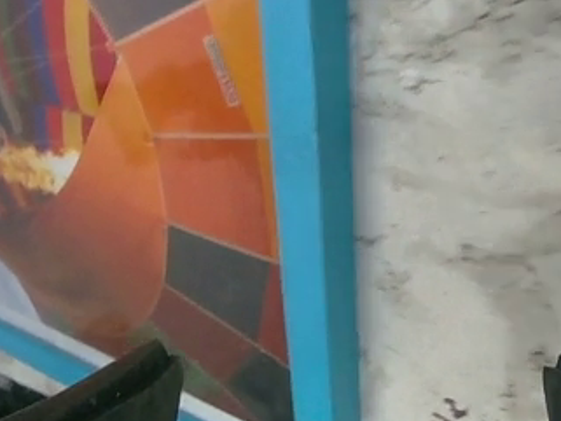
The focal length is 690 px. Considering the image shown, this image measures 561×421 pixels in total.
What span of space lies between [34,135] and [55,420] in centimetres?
25.7

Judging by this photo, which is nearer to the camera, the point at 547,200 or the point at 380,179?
the point at 547,200

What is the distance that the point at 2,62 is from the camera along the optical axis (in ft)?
1.106

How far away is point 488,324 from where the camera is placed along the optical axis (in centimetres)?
22.2

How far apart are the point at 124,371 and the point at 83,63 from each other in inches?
7.66

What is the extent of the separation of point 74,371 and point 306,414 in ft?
0.583

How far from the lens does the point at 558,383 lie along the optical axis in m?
0.127

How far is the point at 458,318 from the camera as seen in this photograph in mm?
229

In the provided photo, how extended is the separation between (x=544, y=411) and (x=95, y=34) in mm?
220

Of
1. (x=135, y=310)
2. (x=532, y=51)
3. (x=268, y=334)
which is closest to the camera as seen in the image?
(x=532, y=51)

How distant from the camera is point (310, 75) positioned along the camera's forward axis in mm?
212

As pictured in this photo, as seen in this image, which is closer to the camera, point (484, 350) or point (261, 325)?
point (484, 350)

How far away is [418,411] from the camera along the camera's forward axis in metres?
0.258

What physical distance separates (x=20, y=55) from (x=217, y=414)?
0.184 m

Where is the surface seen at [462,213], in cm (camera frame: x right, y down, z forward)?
(5.8, 0.1, 21.5)

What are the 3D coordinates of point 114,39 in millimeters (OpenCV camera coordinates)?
(-62, -64, 279)

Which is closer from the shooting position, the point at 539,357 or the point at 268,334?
the point at 539,357

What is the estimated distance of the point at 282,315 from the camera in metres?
0.273

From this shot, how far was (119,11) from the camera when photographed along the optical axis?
0.271 meters

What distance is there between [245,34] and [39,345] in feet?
0.864

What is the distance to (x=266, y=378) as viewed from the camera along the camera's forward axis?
294 mm

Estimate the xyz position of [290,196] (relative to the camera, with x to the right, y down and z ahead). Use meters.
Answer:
(0.004, -0.004, 0.234)

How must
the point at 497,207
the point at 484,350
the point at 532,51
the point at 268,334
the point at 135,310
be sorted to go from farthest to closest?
the point at 135,310 → the point at 268,334 → the point at 484,350 → the point at 497,207 → the point at 532,51
